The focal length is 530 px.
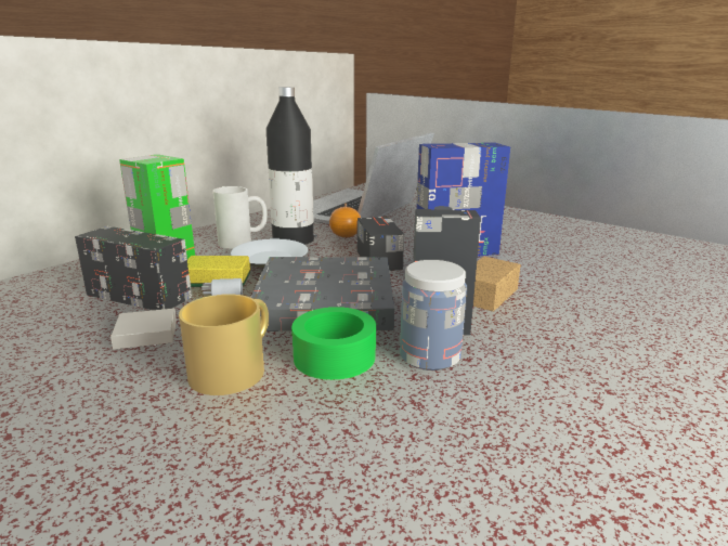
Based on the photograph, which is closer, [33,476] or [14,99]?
[33,476]

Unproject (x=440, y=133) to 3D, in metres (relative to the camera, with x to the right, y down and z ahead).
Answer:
(0.221, -0.401, 1.516)

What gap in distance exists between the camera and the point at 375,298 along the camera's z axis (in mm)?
792

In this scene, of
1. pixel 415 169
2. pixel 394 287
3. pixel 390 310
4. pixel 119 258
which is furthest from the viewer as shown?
pixel 415 169

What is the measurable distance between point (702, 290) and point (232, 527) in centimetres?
87.2

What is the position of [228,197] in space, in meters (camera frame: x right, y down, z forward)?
(-0.265, -0.147, 1.065)

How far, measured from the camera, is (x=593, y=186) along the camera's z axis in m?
1.300

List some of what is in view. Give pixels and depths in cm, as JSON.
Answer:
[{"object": "bottle", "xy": [289, 171], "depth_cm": 106.4}, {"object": "mug", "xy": [223, 347], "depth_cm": 60.5}, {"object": "jar", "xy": [432, 314], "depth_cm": 63.7}]

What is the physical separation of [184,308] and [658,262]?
2.985ft

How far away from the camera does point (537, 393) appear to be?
24.54 inches

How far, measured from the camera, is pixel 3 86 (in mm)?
951

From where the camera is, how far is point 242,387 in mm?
633

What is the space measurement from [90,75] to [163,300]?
1.729ft

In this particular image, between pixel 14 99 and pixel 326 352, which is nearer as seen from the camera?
pixel 326 352

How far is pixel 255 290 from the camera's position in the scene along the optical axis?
816mm

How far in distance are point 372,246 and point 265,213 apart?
0.921 ft

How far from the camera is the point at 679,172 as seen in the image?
3.850 ft

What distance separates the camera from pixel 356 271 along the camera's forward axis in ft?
2.930
